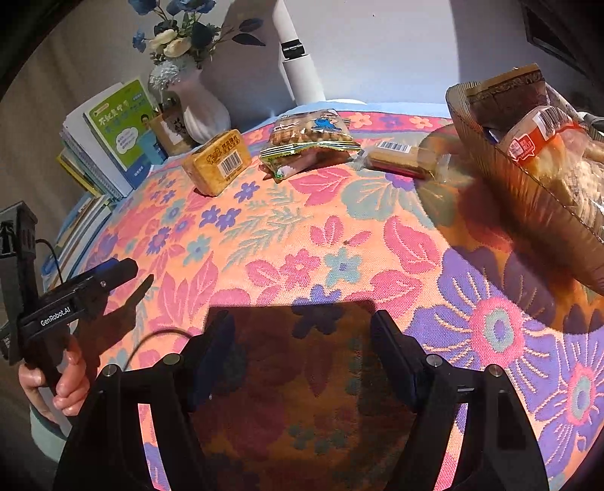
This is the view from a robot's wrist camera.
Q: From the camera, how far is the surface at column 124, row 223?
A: around 31.8 cm
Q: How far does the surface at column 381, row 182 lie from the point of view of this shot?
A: around 18.7 cm
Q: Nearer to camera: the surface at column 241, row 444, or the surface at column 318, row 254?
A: the surface at column 241, row 444
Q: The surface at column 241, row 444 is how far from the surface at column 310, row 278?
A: around 11.5 cm
